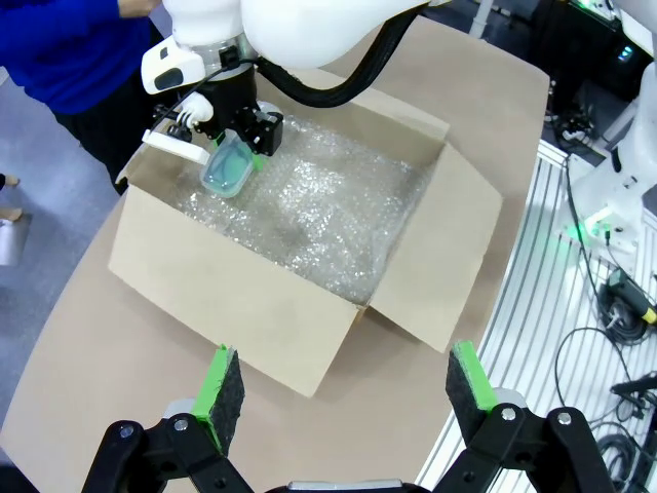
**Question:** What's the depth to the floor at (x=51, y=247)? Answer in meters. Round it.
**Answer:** Around 1.48 meters.

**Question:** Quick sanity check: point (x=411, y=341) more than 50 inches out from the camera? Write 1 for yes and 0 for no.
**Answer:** 0

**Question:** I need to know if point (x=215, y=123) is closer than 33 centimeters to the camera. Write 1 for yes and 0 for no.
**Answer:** 0

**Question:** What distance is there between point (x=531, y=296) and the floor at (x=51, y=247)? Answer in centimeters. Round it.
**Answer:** Around 194 centimeters, point to point.

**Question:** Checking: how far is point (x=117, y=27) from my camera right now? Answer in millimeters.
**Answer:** Point (x=117, y=27) sits about 607 millimeters away.

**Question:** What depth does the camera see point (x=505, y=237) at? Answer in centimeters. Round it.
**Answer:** Roughly 53 centimeters.

